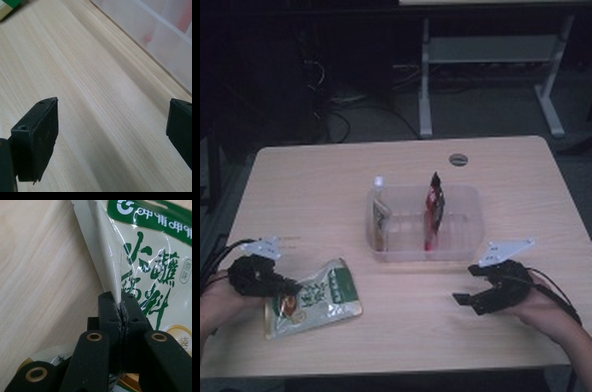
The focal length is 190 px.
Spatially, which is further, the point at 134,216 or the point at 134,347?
the point at 134,216

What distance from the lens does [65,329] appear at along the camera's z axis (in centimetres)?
12.0

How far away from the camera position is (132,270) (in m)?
0.118

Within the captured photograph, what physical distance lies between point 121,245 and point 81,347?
7.3cm

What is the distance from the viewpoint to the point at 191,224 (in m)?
0.146

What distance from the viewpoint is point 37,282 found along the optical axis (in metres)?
0.123

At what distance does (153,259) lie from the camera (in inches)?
4.87

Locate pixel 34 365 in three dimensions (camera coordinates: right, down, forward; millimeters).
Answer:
(-20, 23, 62)

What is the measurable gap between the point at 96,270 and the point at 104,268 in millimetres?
29

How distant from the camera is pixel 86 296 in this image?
128 mm

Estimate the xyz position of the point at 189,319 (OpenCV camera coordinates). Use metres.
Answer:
(0.063, 0.016, 0.123)

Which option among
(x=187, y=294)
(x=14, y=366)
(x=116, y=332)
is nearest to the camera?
(x=116, y=332)

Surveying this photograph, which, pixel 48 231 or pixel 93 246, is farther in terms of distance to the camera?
pixel 48 231

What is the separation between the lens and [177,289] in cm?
12.7

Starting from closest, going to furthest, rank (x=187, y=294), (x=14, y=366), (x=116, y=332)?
(x=116, y=332) < (x=14, y=366) < (x=187, y=294)

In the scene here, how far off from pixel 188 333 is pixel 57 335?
0.084 metres

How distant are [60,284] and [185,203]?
14.3 cm

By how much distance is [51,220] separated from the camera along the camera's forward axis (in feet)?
0.455

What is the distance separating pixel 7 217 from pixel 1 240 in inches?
0.78

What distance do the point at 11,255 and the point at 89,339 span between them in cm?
8.8

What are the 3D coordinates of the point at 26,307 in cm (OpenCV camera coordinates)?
(-4.4, 0.7, 11.8)

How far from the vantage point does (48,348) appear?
11.3 centimetres

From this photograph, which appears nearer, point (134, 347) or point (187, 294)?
point (134, 347)
